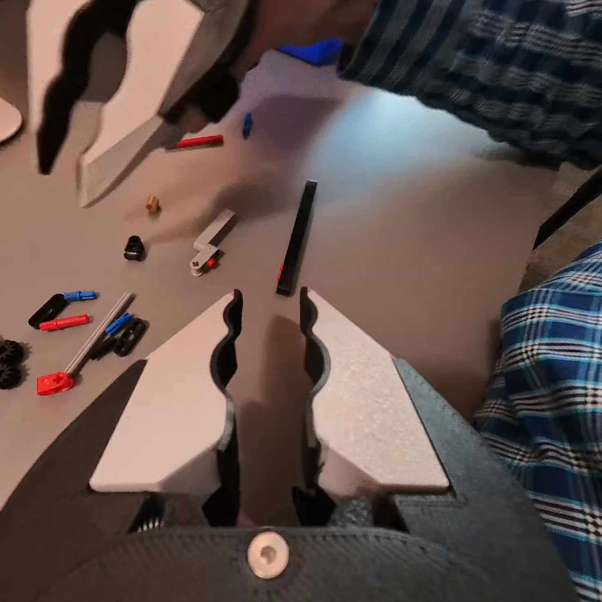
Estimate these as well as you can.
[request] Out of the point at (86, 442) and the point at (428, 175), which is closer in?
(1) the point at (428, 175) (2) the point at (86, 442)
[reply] (2) the point at (86, 442)
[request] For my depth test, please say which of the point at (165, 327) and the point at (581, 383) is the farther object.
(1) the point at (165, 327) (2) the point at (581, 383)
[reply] (1) the point at (165, 327)
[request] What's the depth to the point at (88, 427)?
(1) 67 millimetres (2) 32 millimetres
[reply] (1) 67 millimetres
